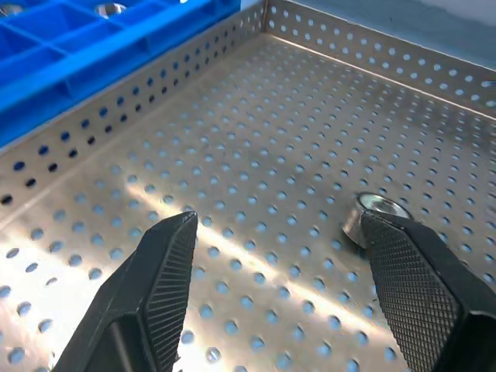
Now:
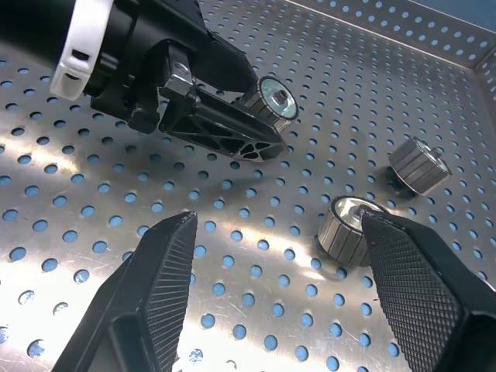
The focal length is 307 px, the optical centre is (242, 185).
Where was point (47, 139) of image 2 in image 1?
hidden
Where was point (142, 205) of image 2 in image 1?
[242, 338]
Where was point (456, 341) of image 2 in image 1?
on the gripper
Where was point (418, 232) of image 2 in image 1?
on the gripper
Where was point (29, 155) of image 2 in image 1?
hidden
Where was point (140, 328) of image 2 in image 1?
on the gripper
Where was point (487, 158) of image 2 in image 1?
out of view
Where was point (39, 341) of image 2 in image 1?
out of view
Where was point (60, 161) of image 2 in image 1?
hidden
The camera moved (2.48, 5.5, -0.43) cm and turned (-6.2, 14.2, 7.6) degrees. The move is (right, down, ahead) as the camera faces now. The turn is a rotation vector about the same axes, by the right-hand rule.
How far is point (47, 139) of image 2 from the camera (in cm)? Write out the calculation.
In image 1: hidden, so can't triangulate
Estimated depth ≈ 18.3 cm
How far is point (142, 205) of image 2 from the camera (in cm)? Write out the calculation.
In image 1: (242, 338)
Lens distortion: small
With the camera's turn undone = (242, 338) rotated by (6.2, -14.2, -7.6) degrees = (184, 305)
Disparity in y = 305 − 205 = 100 px
Pixels from centre = 305 − 185 = 120 px
Depth = (focal length × move down − pixels from centre × move ahead) / disparity = (307 × 5.5 − 120 × (-0.43)) / 100 = (1688.5 − (-51.6)) / 100 = 1740.1 / 100 = 17.4 cm
